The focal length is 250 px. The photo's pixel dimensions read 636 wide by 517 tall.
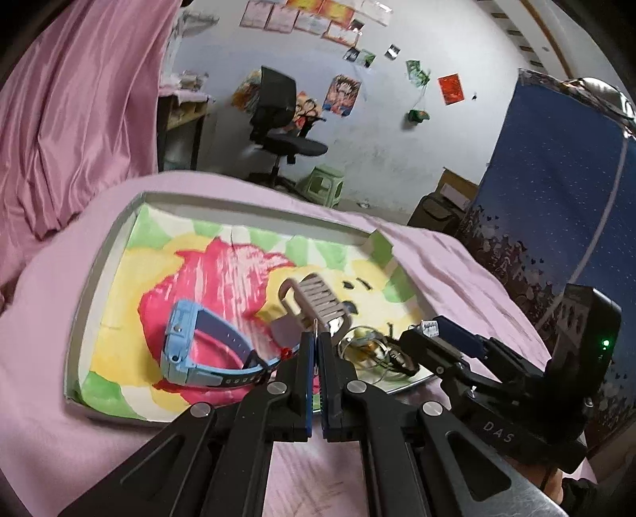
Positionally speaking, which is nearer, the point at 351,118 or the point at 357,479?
the point at 357,479

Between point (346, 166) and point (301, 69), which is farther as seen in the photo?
point (346, 166)

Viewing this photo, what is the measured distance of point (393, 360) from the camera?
0.668ft

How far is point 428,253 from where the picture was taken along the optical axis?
49.7 centimetres

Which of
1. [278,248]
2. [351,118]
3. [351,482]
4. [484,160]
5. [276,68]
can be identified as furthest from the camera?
[484,160]

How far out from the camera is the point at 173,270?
20.5cm

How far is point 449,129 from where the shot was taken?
1.970 metres

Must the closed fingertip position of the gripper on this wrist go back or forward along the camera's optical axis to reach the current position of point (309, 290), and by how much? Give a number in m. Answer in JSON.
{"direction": "forward", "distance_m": 0.056}

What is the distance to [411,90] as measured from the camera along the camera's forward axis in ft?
5.445

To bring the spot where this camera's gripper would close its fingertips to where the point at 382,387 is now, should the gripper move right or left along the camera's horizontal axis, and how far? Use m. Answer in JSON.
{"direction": "right", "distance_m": 0.059}

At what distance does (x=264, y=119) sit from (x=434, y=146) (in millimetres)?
1807

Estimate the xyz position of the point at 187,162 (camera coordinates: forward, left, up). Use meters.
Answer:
(1.639, 1.036, 0.935)

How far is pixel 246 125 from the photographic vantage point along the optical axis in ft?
5.312

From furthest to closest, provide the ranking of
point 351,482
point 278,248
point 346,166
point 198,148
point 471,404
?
point 346,166
point 198,148
point 278,248
point 351,482
point 471,404

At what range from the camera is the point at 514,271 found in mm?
911

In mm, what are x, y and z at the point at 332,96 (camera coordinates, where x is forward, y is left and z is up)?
(1618, -145, 1492)

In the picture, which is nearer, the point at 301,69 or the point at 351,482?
the point at 351,482

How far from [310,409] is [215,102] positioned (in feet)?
6.812

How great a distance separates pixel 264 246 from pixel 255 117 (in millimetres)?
1434

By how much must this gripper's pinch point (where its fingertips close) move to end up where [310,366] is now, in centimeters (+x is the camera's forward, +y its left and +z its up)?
(-3.9, 0.1, 0.0)

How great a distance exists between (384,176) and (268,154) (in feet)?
3.779

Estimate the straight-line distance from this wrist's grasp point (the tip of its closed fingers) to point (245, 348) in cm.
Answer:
5.8

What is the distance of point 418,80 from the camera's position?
1586mm

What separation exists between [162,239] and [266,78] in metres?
1.607

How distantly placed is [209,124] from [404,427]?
82.59 inches

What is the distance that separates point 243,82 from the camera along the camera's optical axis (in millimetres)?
1377

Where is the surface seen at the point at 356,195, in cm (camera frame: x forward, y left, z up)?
(228.8, -41.4, 80.3)
